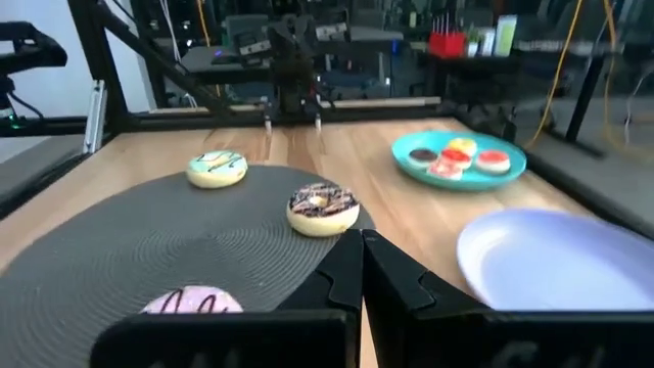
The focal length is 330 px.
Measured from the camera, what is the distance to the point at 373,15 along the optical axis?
3.159m

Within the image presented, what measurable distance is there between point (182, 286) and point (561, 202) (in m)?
0.467

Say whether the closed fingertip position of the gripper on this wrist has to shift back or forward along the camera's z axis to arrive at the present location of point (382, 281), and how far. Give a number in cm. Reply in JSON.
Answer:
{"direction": "back", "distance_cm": 3.5}

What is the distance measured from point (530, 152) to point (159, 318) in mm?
627

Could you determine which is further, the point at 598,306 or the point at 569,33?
the point at 569,33

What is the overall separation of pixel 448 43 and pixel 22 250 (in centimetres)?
258.0

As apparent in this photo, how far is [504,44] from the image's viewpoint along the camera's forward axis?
238.5 centimetres

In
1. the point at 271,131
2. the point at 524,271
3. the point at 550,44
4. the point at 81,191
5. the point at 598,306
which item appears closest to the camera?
the point at 598,306

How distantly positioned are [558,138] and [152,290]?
3.330 m

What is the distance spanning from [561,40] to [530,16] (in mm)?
341

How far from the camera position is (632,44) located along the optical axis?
10.593ft

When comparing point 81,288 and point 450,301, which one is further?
point 81,288

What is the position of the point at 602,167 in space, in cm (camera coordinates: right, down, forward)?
(188.9, -13.5, 229.4)

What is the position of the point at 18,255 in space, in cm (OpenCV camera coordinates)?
(-33.9, 7.4, 35.3)

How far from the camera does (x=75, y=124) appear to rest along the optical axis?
2.385 feet

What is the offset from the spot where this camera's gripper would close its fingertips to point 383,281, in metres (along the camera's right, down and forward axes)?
(0.001, 0.003, -0.036)

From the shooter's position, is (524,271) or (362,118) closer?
(524,271)

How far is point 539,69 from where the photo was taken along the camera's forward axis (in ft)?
9.469

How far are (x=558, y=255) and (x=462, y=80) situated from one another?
3.100 metres

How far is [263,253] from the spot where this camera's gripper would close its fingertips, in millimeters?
263

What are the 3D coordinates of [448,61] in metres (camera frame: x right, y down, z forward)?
(0.853, -0.923, 2.439)

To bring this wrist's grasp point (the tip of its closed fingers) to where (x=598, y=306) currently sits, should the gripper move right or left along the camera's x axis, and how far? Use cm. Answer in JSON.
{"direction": "right", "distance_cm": 21.8}

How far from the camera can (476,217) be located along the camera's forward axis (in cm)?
40.8

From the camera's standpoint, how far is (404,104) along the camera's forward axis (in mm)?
840

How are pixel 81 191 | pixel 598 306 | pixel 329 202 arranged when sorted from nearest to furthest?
1. pixel 598 306
2. pixel 329 202
3. pixel 81 191

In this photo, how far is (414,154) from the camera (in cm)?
53.0

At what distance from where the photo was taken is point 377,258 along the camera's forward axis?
3.22 inches
